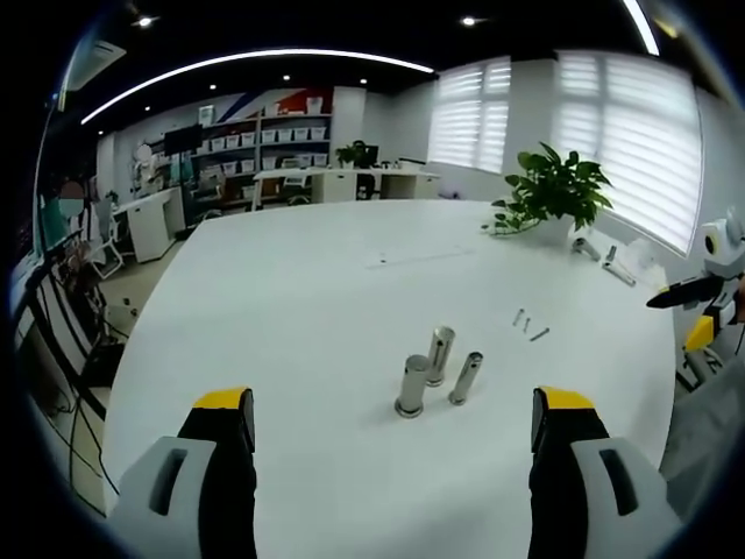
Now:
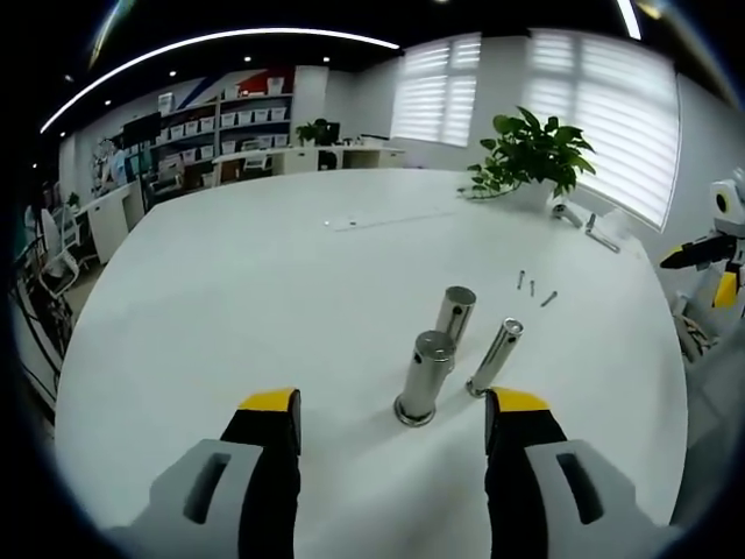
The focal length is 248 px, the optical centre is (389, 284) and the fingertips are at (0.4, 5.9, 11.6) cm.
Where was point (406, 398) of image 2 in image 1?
[402, 399]
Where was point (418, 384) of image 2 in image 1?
[410, 389]
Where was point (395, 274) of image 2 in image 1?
[411, 309]
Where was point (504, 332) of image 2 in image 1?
[469, 360]
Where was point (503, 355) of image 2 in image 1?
[471, 376]
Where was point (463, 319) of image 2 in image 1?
[445, 349]
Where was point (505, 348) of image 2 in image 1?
[471, 372]
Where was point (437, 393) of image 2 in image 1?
[422, 396]
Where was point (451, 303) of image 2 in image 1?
[436, 338]
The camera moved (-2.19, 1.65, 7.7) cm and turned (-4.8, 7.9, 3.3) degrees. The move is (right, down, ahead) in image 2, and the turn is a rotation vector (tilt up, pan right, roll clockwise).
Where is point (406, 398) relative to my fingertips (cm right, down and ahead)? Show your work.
Same point in image 1: (402, 399)
Lens distortion: small
With the camera's turn undone = (402, 399) rotated by (4.8, -7.9, -3.3) degrees = (374, 375)
Parallax in x = 374 - 406 = -32 px
Pixels from centre = 374 - 389 = -15 px
Depth = (focal length · move right - pixels from centre · move ahead) / parallax = (248 · (-2.19) - (-15) · 7.7) / (-32) = (-543.12 - (-115.5)) / (-32) = -427.62 / (-32) = 13.4 cm
Right of the camera ≈ 1.0 cm
Down from the camera ≈ 6.6 cm
Offset = (right, down, depth) - fingertips = (1.0, 6.6, 13.4) - (0.4, 5.9, 11.6) = (0.6, 0.7, 1.8) cm
Between the fingers? no
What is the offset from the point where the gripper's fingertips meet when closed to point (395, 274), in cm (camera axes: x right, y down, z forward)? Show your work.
Same point in image 1: (411, 309)
Lens distortion: small
With the camera's turn undone = (411, 309) rotated by (4.8, -7.9, -3.3) degrees = (378, 288)
Parallax in x = 378 - 395 = -17 px
Pixels from centre = 378 - 389 = -11 px
Depth = (focal length · move right - pixels from centre · move ahead) / parallax = (248 · (-2.19) - (-11) · 7.7) / (-17) = (-543.12 - (-84.7)) / (-17) = -458.42 / (-17) = 27.0 cm
Right of the camera = (x - centre x) · depth / focal length = (395 - 389) · 27.0 / 248 = 0.7 cm
Down from the camera = (y - centre y) · depth / focal length = (274 - 284) · 27.0 / 248 = -1.1 cm
Offset = (right, down, depth) - fingertips = (0.7, -1.1, 27.0) - (0.4, 5.9, 11.6) = (0.3, -7.0, 15.4) cm
Between the fingers? no
